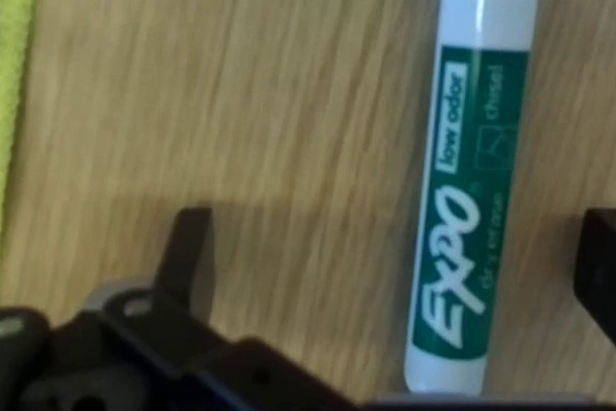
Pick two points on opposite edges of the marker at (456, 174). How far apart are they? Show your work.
True size ~ 1.7 cm
Edge pixels: (422, 169), (511, 182)
Size in pixels = sqrt((511 - 422)**2 + (182 - 169)**2) = 90 px
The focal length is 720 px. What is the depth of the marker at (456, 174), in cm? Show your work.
Distance from the camera = focal length * true size / size in pixels = 720 * 1.7 / 90 = 13.6 cm
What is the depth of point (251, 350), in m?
0.097
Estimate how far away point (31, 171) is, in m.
0.156
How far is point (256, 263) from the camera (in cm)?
16.3
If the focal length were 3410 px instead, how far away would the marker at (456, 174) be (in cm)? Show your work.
Distance from the camera = focal length * true size / size in pixels = 3410 * 1.7 / 90 = 64.4 cm
